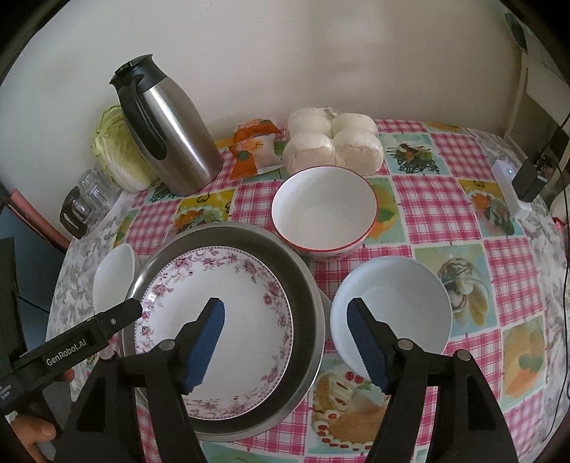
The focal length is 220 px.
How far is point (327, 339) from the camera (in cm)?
21.3
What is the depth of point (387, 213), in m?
0.268
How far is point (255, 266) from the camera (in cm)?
21.8
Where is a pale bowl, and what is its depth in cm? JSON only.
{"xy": [402, 303], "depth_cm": 18.9}
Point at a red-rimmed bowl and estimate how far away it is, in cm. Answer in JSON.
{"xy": [324, 210], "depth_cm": 27.0}
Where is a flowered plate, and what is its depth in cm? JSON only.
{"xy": [246, 285], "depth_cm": 22.7}
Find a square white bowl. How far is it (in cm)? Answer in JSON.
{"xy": [114, 274], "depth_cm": 28.5}
